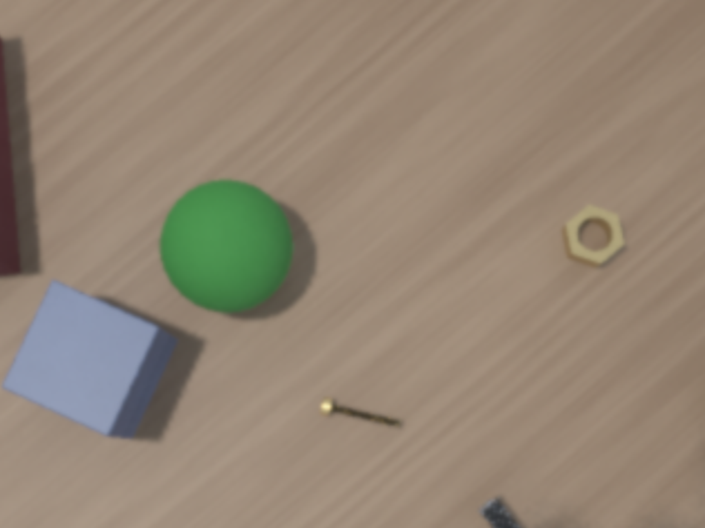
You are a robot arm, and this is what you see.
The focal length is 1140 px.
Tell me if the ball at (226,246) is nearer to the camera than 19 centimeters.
No
